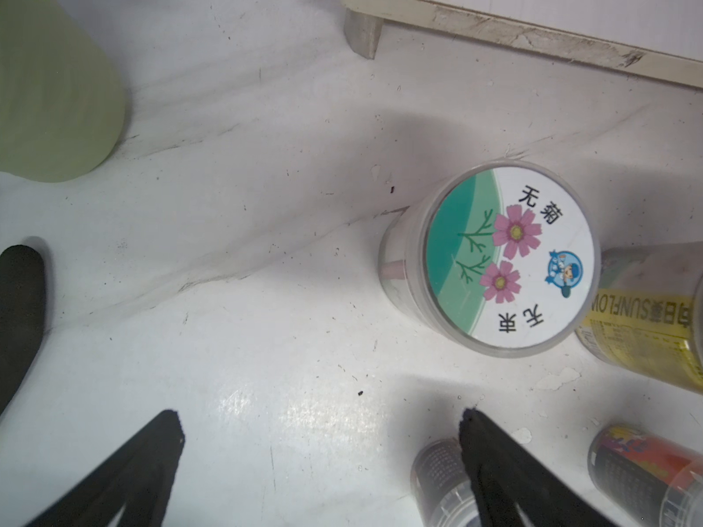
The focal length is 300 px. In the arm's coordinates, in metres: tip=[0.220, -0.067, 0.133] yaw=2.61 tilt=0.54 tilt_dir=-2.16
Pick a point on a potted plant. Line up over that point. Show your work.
Potted plant: at (19, 95)
Spot straight below the gripper: (318, 347)
Gap right in the image ~ -0.141 m
Gap up in the image ~ 0.125 m
Image right, in the arm's axes = (cos(yaw), sin(yaw)) = (cos(2.61), sin(2.61)) = (-0.862, 0.507)
Image up, in the arm's axes = (-sin(yaw), cos(yaw)) = (-0.507, -0.862)
Move = gap right * image right + gap up * image up = -0.141 * (-0.862, 0.507) + 0.125 * (-0.507, -0.862) = (0.058, -0.179) m
Target = tip + move = (0.220, -0.067) + (0.058, -0.179) = (0.278, -0.246) m
Distance to move = sqrt(0.058**2 + (-0.179)**2) = 0.188 m
Already lined up (within 0.02 m)? 0.188 >= 0.02, so no
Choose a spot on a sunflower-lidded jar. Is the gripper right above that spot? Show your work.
Sunflower-lidded jar: at (491, 253)
Spot straight below the gripper: (318, 347)
Gap right in the image ~ 0.074 m
Gap up in the image ~ 0.055 m
Image right, in the arm's axes = (cos(yaw), sin(yaw)) = (cos(2.61), sin(2.61)) = (-0.862, 0.507)
Image up, in the arm's axes = (-sin(yaw), cos(yaw)) = (-0.507, -0.862)
Move = gap right * image right + gap up * image up = 0.074 * (-0.862, 0.507) + 0.055 * (-0.507, -0.862) = (-0.092, -0.010) m
Target = tip + move = (0.220, -0.067) + (-0.092, -0.010) = (0.128, -0.077) m
Distance to move = sqrt((-0.092)**2 + (-0.010)**2) = 0.093 m
Lined up (within 0.02 m)? 0.093 >= 0.02, so no
